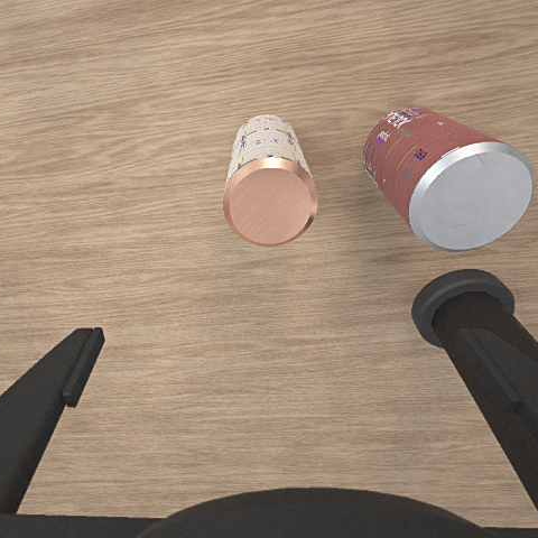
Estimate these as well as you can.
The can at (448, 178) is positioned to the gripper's right.
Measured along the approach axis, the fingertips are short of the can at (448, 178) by 12cm.
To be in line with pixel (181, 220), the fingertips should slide 7cm to the left.
